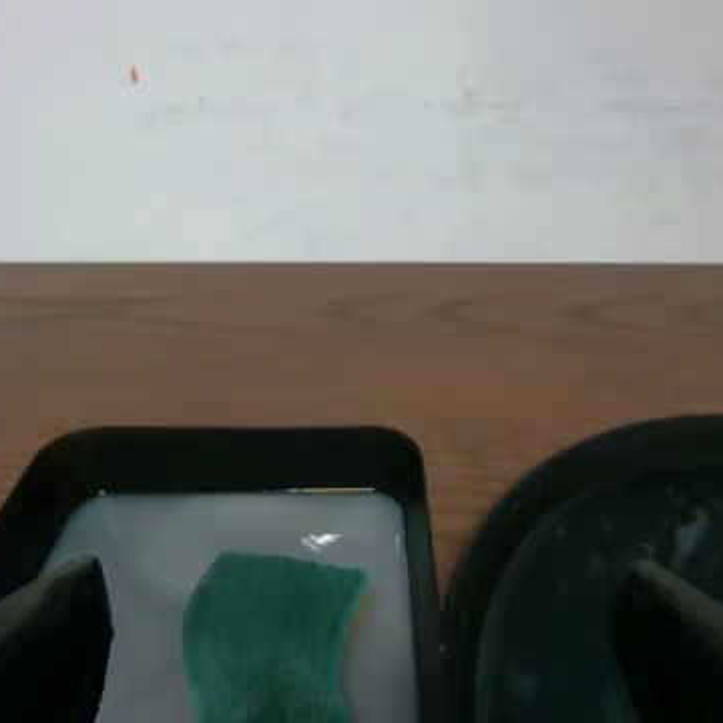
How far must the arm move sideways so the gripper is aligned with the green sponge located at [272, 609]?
3.5 centimeters to the left
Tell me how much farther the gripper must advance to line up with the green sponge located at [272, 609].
Roughly 11.1 centimeters
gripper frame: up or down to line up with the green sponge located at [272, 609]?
Down
